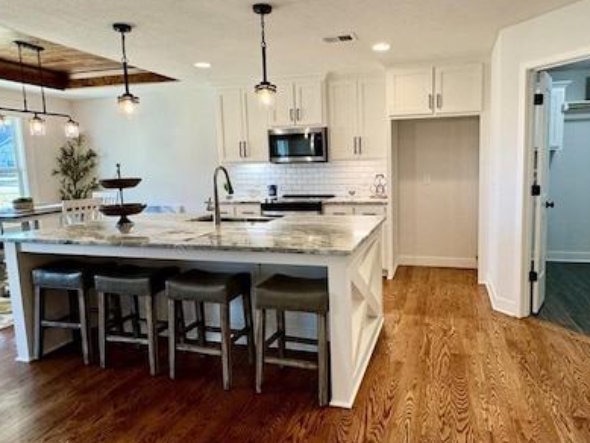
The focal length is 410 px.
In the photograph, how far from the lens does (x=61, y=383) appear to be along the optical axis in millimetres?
2807

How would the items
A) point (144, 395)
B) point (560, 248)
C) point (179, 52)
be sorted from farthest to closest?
point (560, 248) → point (179, 52) → point (144, 395)

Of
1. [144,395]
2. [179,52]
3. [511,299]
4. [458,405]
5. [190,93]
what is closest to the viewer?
[458,405]

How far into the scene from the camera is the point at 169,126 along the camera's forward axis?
618cm

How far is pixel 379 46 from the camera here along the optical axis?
142 inches

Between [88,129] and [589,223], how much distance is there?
7.28 metres

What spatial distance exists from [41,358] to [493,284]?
3.67 metres

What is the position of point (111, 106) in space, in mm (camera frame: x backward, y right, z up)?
(-6548, -2735, 1761)

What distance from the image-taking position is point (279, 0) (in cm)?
261

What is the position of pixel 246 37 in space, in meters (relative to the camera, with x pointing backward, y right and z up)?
(-3.41, -0.38, 1.54)

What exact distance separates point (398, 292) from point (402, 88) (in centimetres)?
218

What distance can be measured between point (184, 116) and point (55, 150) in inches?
81.1

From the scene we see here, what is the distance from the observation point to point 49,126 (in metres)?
6.38

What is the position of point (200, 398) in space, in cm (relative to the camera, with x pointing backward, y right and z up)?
(-248, -52, -102)

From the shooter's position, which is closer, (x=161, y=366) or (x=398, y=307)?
(x=161, y=366)

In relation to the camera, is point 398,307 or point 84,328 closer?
point 84,328

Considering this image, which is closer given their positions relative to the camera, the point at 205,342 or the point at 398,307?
the point at 205,342

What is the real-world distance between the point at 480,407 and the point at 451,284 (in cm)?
223

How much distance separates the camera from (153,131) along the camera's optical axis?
628 cm

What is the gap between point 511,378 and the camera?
2.37 m

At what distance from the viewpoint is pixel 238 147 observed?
532 cm

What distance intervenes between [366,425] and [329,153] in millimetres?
3392

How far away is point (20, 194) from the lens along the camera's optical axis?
20.5 ft
